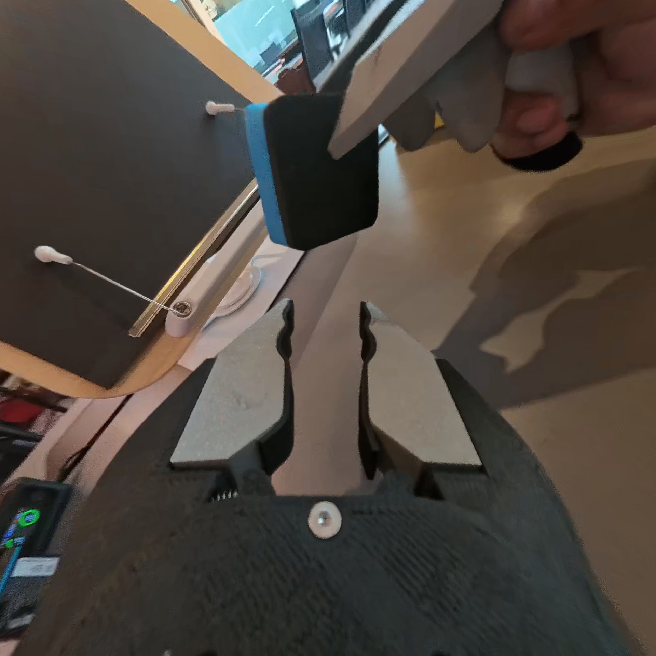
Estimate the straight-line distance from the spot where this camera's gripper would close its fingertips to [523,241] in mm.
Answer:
146

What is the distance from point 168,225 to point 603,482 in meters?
0.289

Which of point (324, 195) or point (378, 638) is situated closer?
point (378, 638)

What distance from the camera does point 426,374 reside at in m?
0.087

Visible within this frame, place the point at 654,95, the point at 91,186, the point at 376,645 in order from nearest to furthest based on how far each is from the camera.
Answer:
the point at 376,645 < the point at 654,95 < the point at 91,186

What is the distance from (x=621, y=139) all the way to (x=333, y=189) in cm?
23.3

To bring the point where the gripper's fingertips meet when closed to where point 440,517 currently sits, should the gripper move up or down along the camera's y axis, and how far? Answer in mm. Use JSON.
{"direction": "down", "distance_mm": 49}

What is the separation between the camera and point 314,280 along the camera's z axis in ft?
0.972

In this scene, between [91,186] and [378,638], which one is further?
[91,186]

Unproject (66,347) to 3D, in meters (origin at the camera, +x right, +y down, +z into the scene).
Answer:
(-0.163, 0.012, 0.172)

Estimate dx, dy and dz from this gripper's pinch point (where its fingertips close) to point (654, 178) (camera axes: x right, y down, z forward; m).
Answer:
(0.197, -0.075, 0.013)

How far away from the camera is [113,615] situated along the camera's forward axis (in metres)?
0.040

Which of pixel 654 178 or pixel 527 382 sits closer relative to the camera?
pixel 527 382

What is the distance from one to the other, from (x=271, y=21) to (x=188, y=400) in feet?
23.586

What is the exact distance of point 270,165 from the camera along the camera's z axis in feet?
0.320

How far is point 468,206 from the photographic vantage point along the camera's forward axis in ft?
0.775

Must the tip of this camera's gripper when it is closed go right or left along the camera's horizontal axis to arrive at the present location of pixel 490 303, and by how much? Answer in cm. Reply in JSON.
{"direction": "right", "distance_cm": 10.3}

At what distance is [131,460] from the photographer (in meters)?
0.063

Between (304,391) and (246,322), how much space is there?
0.448 feet

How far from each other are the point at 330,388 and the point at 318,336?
0.055m

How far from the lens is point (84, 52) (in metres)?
0.222

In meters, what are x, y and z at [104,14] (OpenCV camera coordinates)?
(-0.192, -0.270, 0.236)

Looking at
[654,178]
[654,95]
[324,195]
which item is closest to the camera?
[324,195]

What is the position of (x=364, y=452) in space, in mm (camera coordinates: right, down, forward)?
(21, 72, 158)

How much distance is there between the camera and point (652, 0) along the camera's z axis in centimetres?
9.8

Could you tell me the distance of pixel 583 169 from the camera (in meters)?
0.196

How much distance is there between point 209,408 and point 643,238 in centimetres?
22.9
